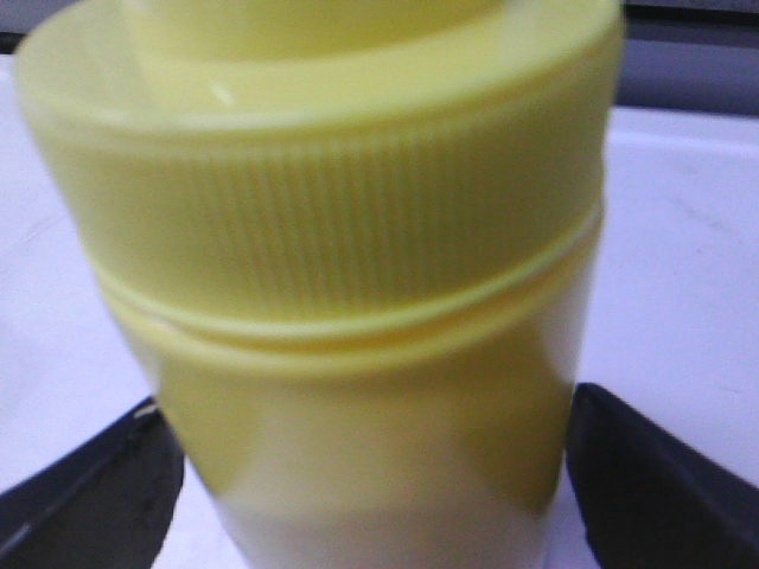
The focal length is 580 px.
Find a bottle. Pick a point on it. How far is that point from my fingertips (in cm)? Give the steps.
Where the fingertips would meet: at (390, 430), depth ≈ 11.7 cm
Bottle: at (336, 202), depth ≈ 17.2 cm
Ahead = object depth - fingertip depth = 17.2 - 11.7 = 5.5 cm
Right of the fingertips ≈ -1.5 cm
Down from the fingertips ≈ -5.2 cm
Distance = sqrt(ahead^2 + right^2 + down^2) = sqrt(5.5^2 + (-1.5)^2 + (-5.2)^2) = 7.7 cm
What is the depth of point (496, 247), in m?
0.222
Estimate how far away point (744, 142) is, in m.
0.288
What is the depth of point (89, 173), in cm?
24.3
